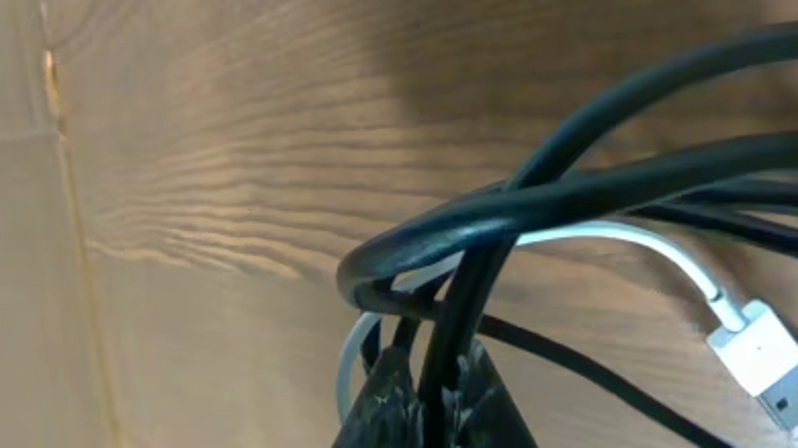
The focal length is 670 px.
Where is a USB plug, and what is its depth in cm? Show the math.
Position in the image: (762, 356)
Edge pixels: (744, 387), (797, 346)
Size in pixels = sqrt((797 - 744)^2 + (387 - 346)^2) = 67 px
Real size ≈ 1.7 cm
Distance = focal length * real size / size in pixels = 670 * 1.7 / 67 = 17.0 cm
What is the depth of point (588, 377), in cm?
21.5
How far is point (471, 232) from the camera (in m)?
0.085
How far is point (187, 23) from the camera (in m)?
0.427
